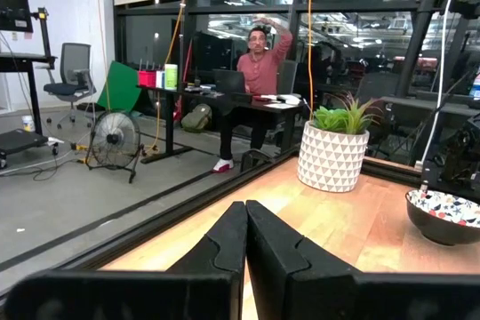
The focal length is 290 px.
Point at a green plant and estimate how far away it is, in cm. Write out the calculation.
Pixel: (348, 120)
Edges: (318, 109), (373, 119)
Apparent span = √((373 − 318)² + (119 − 109)²) = 56 px
Actual span ≈ 11.1 cm
Depth = focal length × actual span ÷ apparent span = 290 × 11.1 ÷ 56 = 57.5 cm
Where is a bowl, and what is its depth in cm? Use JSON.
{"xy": [462, 229], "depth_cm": 39.7}
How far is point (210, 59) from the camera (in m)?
3.620
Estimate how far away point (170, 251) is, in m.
0.378
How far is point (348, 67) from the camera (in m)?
3.150
